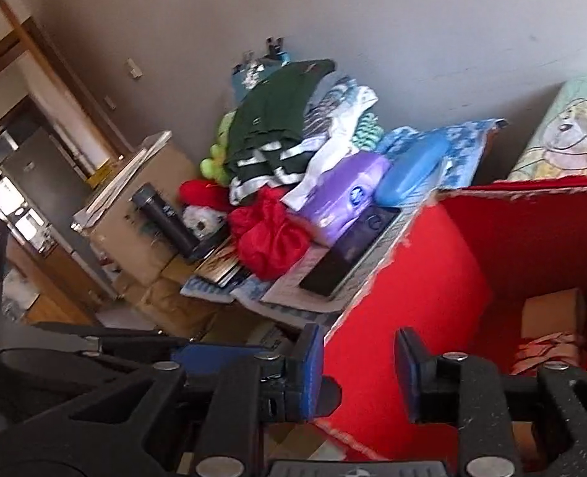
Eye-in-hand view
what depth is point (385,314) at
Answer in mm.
It's 298 mm away.
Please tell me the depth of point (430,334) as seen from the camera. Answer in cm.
Roughly 32.5 cm.
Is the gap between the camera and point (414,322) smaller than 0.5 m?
Yep.
